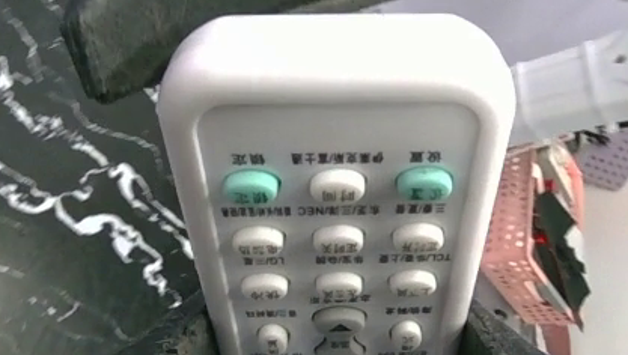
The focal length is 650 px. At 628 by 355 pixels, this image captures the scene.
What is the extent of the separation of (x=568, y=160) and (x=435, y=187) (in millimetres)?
1097

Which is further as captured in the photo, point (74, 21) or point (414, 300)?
point (414, 300)

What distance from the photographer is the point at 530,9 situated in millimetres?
756

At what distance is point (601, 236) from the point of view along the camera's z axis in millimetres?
2603

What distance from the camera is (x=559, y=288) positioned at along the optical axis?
0.896 m

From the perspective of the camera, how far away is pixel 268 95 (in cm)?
8.6

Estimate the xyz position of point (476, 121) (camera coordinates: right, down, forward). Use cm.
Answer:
(2.2, -0.8, 8.8)

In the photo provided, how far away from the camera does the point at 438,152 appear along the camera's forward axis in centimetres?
9.2

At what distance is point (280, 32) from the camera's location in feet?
0.286

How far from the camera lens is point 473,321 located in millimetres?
116

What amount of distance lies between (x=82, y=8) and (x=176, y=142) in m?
0.021

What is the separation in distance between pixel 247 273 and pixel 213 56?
41 mm

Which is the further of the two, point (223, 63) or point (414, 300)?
point (414, 300)

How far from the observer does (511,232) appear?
0.868 meters

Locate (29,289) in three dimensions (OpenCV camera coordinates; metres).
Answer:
(-0.171, 0.068, 0.396)

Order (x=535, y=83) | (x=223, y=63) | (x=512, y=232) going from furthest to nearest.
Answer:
1. (x=512, y=232)
2. (x=535, y=83)
3. (x=223, y=63)

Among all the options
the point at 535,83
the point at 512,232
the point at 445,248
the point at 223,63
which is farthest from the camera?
the point at 512,232

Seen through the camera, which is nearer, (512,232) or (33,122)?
(33,122)

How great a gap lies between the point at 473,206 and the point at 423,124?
0.061 ft

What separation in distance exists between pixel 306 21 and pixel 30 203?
1.210ft

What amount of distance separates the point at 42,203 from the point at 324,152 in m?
0.368

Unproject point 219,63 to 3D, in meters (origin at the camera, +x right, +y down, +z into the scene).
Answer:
(-0.012, -0.014, 0.085)

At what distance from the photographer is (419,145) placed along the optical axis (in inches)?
3.60
